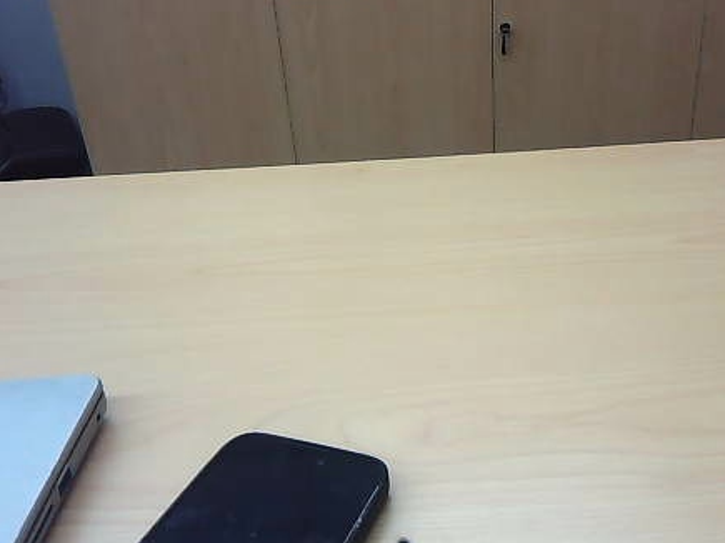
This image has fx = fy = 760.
Q1. Looking at this photo, what's the depth of the spot at pixel column 477, row 117? Roughly is fine. Reply in plain English.
A1. About 6 ft from the camera.

Q2. Give me the range from the camera to the spot at pixel column 39, row 52. Roughly is fine. Reply in plain English.
A2. Looks like 8 ft.

Q3. How far would I have to move to get from the spot at pixel column 477, row 117 to the spot at pixel column 112, row 410 in a straight line? Roughly is fine. Reply in plain English.
A3. That's roughly 5 ft.

Q4. Camera distance of the spot at pixel column 369, row 4? Roughly is fine. Reply in plain English.
A4. Around 6 ft.

Q5. Is it more than 2 ft from the camera to the spot at pixel column 365, row 380? Write 1 for yes and 0 for no.
A5. 0

Q6. What's the z-distance of the spot at pixel column 369, row 107 from the camera? Roughly is fine. Reply in plain English.
A6. It's roughly 6 ft from the lens.

Q7. Quick check: how far is the spot at pixel column 39, row 52 from the spot at pixel column 365, row 380? Roughly is fine. Reply in plain English.
A7. Around 7 ft, point to point.

Q8. Give me the difference in range between the spot at pixel column 290, row 170 and the spot at pixel column 112, row 410, the first being farther. Roughly is fine. Reply in plain English.
A8. Just about 1 ft.

